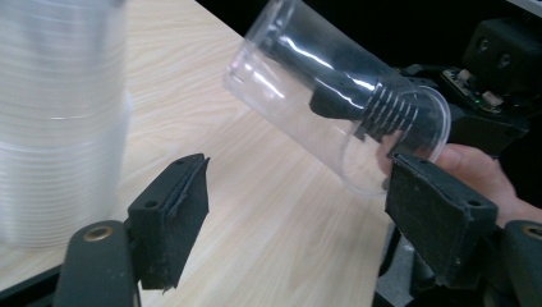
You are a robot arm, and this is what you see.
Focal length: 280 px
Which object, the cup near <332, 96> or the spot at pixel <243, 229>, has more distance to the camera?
the spot at pixel <243, 229>
